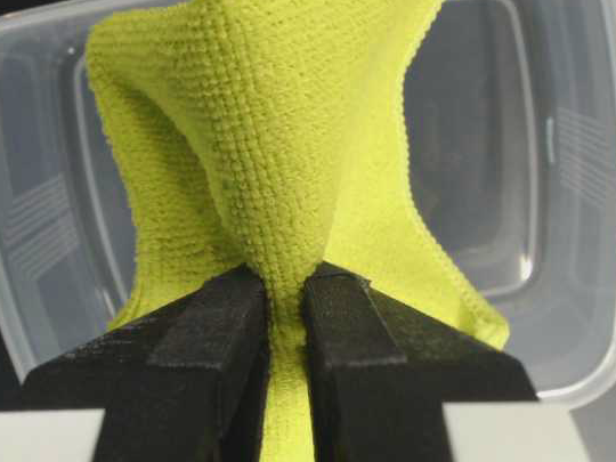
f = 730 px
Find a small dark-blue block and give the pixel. I can't answer that: there isn't a small dark-blue block in the photo.
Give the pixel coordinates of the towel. (x=278, y=142)
